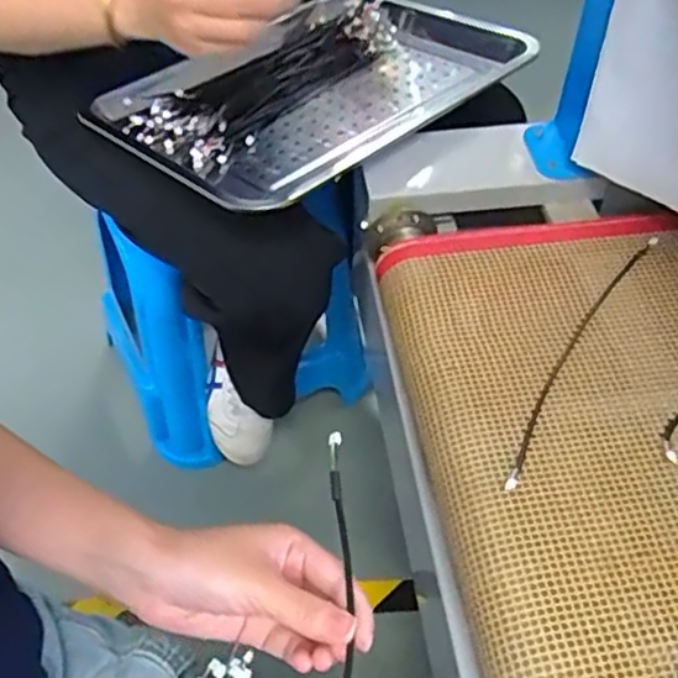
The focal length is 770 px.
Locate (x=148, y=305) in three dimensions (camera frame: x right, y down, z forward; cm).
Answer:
(-25.2, -4.4, 101.5)

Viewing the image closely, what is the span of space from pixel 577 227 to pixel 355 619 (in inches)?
15.87

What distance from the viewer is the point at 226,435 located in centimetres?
102.7

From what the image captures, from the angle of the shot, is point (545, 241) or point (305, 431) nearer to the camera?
point (545, 241)

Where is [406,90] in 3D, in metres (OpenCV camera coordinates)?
(0.068, -0.249, 0.764)

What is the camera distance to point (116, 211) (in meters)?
0.797

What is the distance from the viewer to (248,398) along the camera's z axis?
0.997 meters

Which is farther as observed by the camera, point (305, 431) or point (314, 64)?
point (305, 431)

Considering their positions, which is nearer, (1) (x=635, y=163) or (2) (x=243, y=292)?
(1) (x=635, y=163)

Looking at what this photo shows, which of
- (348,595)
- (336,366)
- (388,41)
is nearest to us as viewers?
(348,595)

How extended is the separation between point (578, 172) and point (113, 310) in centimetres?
75.9

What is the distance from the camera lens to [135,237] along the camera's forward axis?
0.795 metres

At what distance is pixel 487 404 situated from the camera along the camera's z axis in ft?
1.781

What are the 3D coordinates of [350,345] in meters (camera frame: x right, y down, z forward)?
(0.017, 0.009, 1.173)

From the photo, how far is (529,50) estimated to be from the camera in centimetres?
76.7

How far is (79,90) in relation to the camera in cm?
76.4

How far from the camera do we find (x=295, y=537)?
39.3cm

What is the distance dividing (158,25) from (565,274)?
36.8 centimetres

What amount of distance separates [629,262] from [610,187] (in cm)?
8.3

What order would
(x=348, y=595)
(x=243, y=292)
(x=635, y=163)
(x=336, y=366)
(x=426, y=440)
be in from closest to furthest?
(x=348, y=595), (x=426, y=440), (x=635, y=163), (x=243, y=292), (x=336, y=366)

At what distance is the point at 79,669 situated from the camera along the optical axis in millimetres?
478

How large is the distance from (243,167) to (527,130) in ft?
0.848

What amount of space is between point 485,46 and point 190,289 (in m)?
0.393
